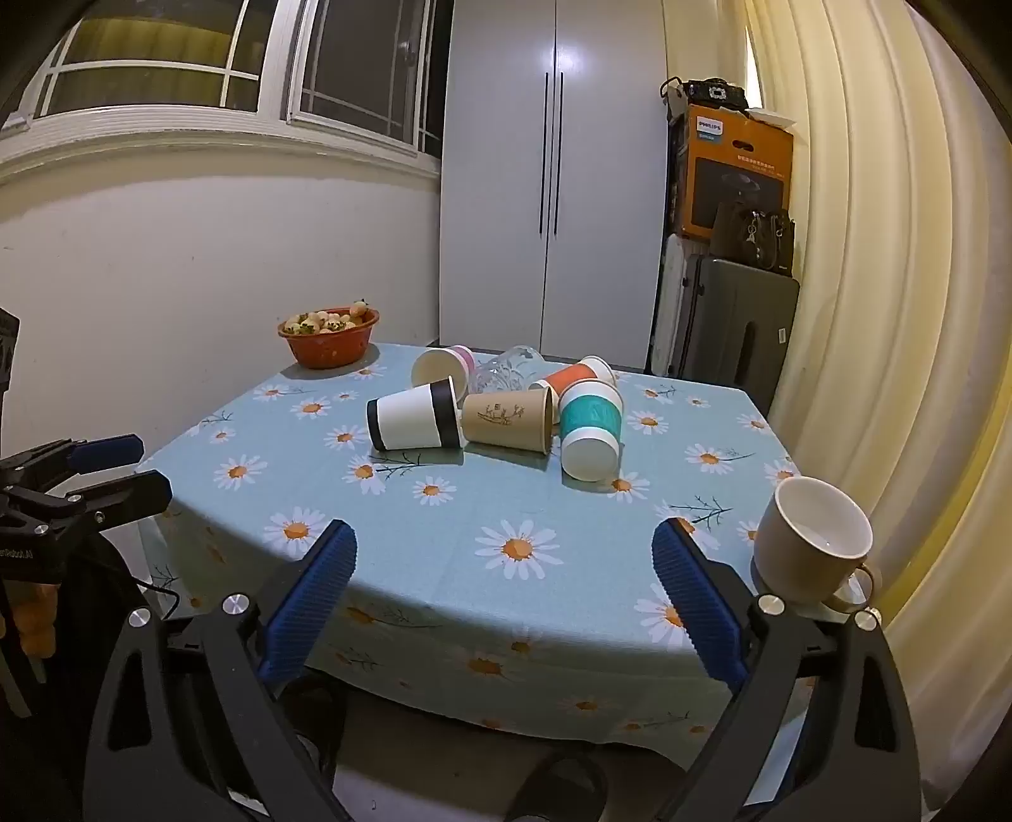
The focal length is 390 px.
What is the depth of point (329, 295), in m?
1.060
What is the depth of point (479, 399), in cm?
40.1
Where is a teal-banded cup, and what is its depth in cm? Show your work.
Location: (592, 403)
Edge pixels: (560, 430), (620, 430)
Apparent span = 620 - 560 = 60 px
True span ~ 5.8 cm
Depth = focal length * true span / apparent span = 390 * 5.8 / 60 = 37.7 cm
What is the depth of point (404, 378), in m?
0.582
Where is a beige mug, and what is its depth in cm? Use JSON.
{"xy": [792, 552], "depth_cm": 20.4}
